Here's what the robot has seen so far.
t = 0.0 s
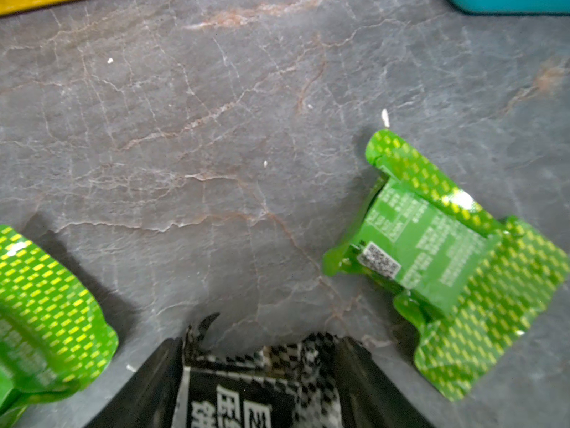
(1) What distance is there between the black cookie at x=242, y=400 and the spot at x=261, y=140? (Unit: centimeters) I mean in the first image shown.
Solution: I get 9.8 cm.
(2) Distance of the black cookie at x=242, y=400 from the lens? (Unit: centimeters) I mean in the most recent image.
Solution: That's 7.8 cm.
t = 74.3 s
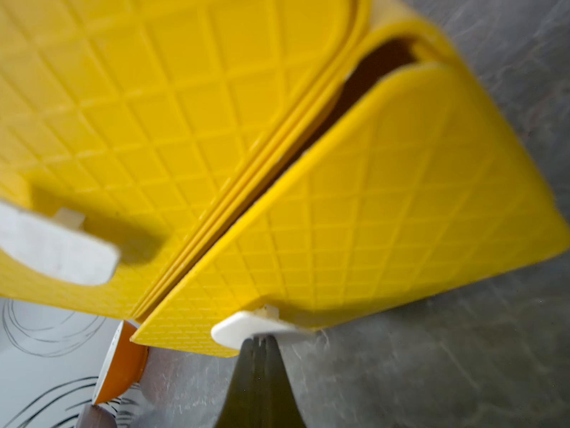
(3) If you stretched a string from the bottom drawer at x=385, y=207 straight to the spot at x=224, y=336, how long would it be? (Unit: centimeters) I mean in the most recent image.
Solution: Around 8.1 cm.
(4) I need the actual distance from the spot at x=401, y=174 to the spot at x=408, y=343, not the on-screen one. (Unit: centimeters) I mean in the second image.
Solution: It's about 7.1 cm.
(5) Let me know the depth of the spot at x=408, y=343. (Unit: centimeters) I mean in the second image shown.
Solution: The spot at x=408, y=343 sits about 9.3 cm away.
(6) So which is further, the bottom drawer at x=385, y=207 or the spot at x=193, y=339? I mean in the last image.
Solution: The spot at x=193, y=339 lies farther out.
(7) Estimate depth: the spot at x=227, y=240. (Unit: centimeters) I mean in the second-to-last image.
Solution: 10.5 cm, roughly.
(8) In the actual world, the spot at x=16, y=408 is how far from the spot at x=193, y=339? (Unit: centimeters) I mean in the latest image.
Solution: The distance is about 59.6 cm.
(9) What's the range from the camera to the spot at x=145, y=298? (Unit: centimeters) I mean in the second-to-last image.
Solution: The camera is 9.7 cm from the spot at x=145, y=298.
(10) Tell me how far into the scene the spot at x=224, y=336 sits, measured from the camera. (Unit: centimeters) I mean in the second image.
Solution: It's about 9.8 cm away.
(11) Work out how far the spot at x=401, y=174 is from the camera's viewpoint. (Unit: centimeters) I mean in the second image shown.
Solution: 4.9 cm or so.
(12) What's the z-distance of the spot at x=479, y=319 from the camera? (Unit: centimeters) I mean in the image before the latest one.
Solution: It's about 10.4 cm away.
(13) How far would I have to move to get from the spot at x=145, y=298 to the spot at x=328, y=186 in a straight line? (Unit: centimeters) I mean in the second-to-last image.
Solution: 9.4 cm or so.
